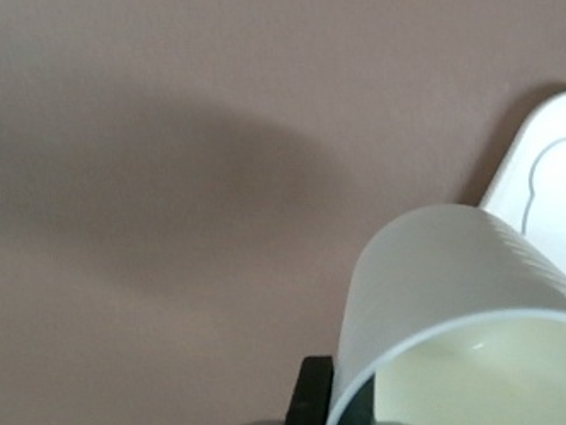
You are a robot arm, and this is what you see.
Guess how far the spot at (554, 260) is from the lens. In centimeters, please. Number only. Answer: 30.6
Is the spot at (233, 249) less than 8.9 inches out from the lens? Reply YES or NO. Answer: NO.
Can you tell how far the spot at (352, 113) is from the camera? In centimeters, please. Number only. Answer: 28.4
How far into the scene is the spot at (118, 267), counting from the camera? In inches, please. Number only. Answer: 11.4
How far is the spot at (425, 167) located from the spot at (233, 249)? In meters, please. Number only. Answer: 0.092
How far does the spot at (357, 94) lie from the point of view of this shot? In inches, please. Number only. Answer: 11.1
